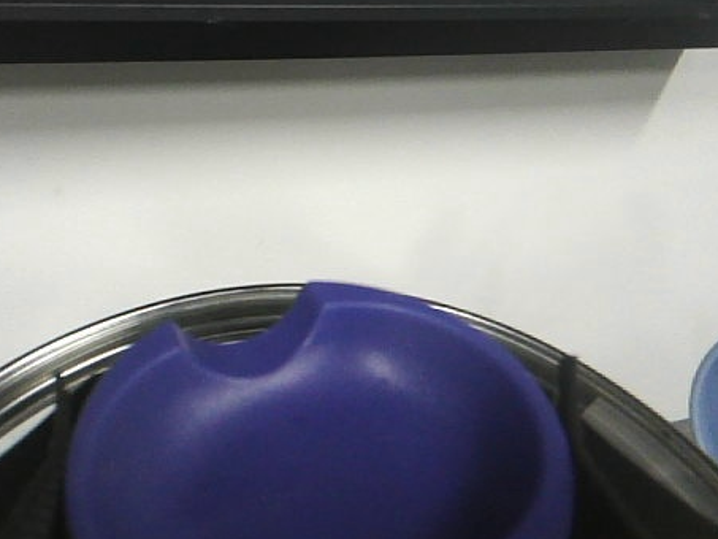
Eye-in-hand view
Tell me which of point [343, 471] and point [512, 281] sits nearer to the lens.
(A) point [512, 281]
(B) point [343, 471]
B

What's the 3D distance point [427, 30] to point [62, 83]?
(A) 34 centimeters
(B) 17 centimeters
B

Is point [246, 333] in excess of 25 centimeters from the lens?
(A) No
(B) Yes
A

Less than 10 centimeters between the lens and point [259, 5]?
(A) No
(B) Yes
A

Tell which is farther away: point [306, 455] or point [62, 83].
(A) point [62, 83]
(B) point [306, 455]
A

